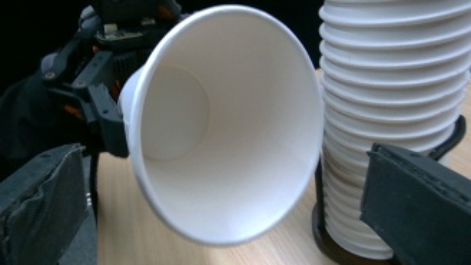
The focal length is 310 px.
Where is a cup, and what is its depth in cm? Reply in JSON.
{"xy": [231, 129], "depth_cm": 18.5}
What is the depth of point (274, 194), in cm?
14.5
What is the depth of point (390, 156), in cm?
7.7
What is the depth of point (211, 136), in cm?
19.8
